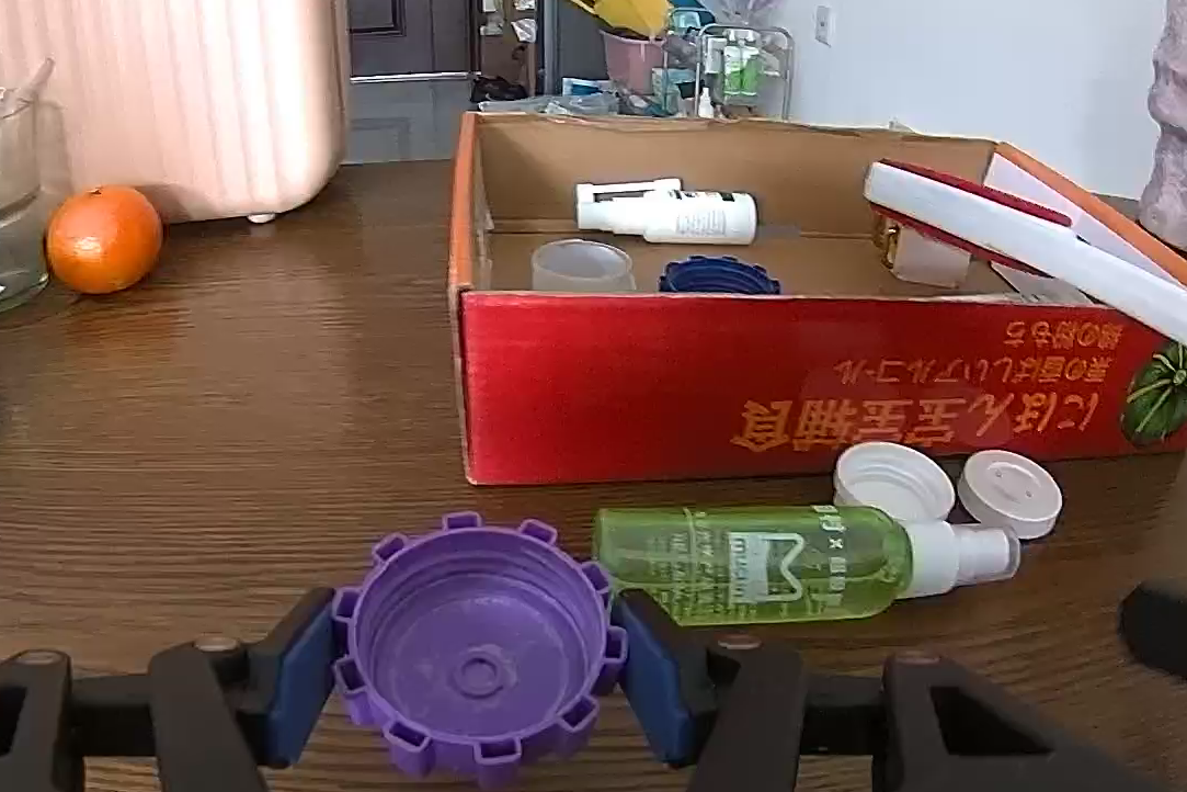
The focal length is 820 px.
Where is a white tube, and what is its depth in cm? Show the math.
Position in the image: (668, 211)
Edge pixels: (574, 208), (758, 213)
Size in the image = √((758 - 574)² + (213 - 208)²) = 184 px
Actual size ≈ 10.1 cm
Depth = focal length · actual size / size in the image = 820 · 10.1 / 184 = 45.0 cm
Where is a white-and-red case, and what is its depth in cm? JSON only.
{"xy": [1046, 247], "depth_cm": 25.7}
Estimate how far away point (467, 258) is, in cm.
24.8
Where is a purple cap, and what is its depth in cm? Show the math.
Position in the image: (481, 647)
Edge pixels: (345, 631), (620, 669)
Size in the image = √((620 - 345)² + (669 - 631)²) = 278 px
Actual size ≈ 4.7 cm
Depth = focal length · actual size / size in the image = 820 · 4.7 / 278 = 13.9 cm
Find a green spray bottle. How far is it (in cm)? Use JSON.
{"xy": [750, 565], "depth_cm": 20.0}
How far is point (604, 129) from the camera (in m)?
0.42
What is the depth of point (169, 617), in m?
0.23
